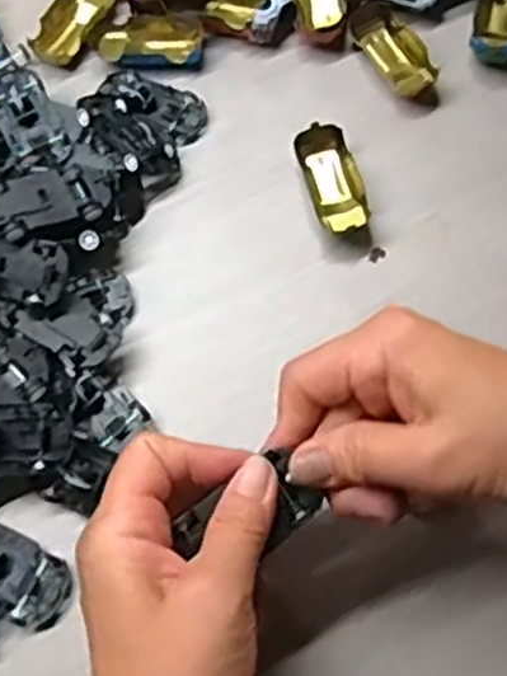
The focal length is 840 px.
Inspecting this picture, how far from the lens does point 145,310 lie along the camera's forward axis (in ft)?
1.397

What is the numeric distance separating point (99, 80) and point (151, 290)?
136mm

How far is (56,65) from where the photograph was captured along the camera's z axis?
0.479 metres

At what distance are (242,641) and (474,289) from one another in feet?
0.687

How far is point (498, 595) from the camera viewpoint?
36.5 centimetres

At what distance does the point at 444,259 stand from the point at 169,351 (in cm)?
14.4

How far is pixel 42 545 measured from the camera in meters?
0.387

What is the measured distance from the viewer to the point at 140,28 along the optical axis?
1.567ft

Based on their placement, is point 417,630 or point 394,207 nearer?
point 417,630

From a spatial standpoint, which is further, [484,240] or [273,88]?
[273,88]

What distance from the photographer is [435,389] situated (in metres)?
0.292

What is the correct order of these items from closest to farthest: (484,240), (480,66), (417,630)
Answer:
(417,630), (484,240), (480,66)

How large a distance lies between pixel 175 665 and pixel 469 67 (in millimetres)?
349

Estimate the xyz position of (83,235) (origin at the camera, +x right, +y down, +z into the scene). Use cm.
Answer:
(-8.3, -5.1, 41.1)

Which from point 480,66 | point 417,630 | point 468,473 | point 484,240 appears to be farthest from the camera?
point 480,66

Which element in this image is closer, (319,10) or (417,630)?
(417,630)

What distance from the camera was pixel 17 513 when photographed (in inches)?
15.55

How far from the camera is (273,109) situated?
1.512ft

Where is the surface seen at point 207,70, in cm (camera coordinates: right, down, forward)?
(-2.7, -15.6, 47.3)

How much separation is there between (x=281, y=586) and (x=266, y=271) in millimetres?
149

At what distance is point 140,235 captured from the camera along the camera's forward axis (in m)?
0.442

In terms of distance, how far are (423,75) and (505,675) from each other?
29.8 cm

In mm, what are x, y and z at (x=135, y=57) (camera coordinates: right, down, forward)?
(-68, -161, 468)
